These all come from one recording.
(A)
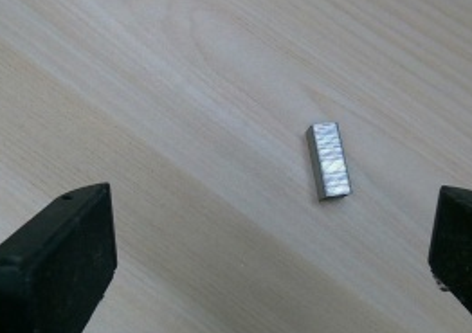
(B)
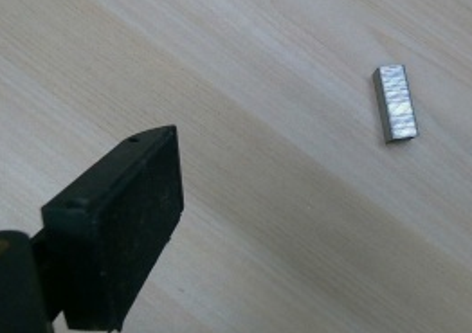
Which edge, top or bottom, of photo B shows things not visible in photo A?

Bottom

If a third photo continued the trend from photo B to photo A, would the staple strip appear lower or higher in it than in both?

Lower

